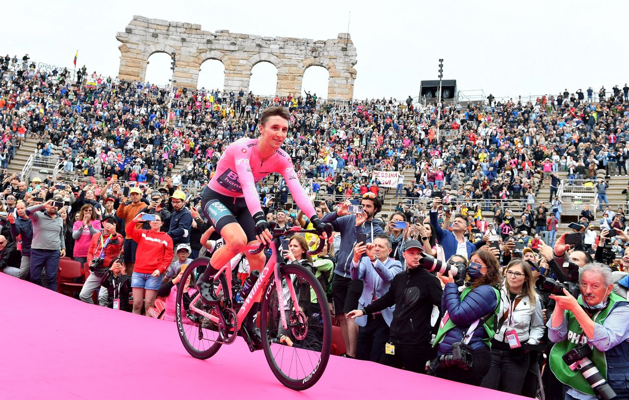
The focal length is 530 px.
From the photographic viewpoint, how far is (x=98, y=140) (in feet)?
86.7

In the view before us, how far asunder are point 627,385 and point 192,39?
42242 mm

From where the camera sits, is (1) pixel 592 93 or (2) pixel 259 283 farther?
(1) pixel 592 93

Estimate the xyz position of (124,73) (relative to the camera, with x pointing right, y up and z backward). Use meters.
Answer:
(-14.83, 9.82, -40.94)

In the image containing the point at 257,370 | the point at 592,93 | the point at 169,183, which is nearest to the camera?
the point at 257,370

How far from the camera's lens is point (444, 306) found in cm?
471

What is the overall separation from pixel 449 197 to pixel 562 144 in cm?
951

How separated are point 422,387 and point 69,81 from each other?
3650cm

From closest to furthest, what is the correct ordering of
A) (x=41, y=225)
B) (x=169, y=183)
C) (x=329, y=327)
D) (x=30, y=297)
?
1. (x=329, y=327)
2. (x=30, y=297)
3. (x=41, y=225)
4. (x=169, y=183)

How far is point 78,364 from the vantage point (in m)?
3.68

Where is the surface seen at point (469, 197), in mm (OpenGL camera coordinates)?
(6120, 87, -20750)

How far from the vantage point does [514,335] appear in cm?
476

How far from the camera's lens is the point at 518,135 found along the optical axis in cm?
2661

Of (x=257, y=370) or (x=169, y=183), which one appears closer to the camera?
(x=257, y=370)

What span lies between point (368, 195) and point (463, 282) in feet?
5.53

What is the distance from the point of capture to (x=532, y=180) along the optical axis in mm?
21594

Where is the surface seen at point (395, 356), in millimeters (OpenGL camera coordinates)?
(813, -1569, -5285)

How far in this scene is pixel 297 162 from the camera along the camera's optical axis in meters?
27.1

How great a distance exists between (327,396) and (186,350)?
1.69 m

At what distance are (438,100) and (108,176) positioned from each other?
71.9ft

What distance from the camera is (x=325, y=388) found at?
3.79 metres

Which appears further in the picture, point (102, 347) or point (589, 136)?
point (589, 136)

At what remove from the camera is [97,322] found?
581 centimetres
